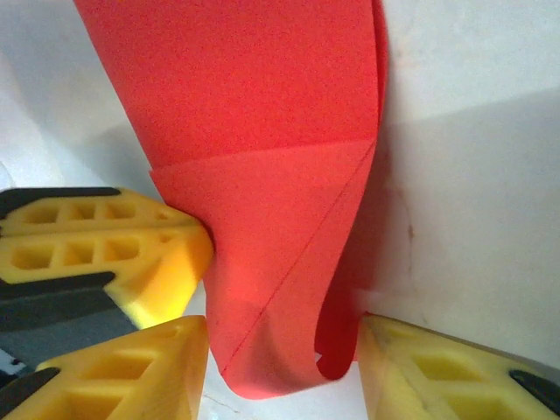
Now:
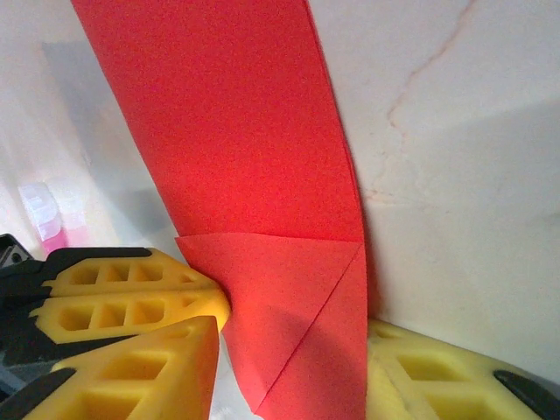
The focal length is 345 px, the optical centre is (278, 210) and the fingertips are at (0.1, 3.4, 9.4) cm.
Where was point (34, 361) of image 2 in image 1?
out of view
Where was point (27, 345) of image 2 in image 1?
out of view
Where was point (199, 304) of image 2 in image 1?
[178, 241]
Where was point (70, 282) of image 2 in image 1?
[24, 221]
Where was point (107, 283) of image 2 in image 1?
[69, 222]
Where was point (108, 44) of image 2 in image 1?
out of view
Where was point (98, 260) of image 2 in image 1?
[56, 199]
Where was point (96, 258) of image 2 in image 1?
[54, 197]
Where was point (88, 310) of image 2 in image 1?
[48, 248]
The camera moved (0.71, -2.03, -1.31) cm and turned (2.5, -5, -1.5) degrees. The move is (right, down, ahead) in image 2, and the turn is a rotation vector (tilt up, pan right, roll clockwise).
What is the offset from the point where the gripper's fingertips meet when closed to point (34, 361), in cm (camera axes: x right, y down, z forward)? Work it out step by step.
Match in image 1: out of view, so can't triangulate
Estimated depth ~ 10.1 cm
Right of the camera = (x - centre x) * depth / focal length = (34 - 278) * 10.1 / 345 = -7.1 cm
Down from the camera = (y - centre y) * depth / focal length = (361 - 210) * 10.1 / 345 = 4.4 cm
From the fingertips = (right, down, depth) - fingertips = (-7.1, 4.4, 10.1) - (0.1, 3.4, 9.4) = (-7.2, 1.0, 0.7) cm
Is that point where the fingertips would close? no
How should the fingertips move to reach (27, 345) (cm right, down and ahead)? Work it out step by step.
Match in image 1: out of view, so can't triangulate
Estimated depth ~ 10.6 cm
Right of the camera = (x - centre x) * depth / focal length = (27 - 278) * 10.6 / 345 = -7.7 cm
Down from the camera = (y - centre y) * depth / focal length = (345 - 210) * 10.6 / 345 = 4.1 cm
From the fingertips = (right, down, depth) - fingertips = (-7.7, 4.1, 10.6) - (0.1, 3.4, 9.4) = (-7.8, 0.7, 1.2) cm
Is that point where the fingertips would close? no
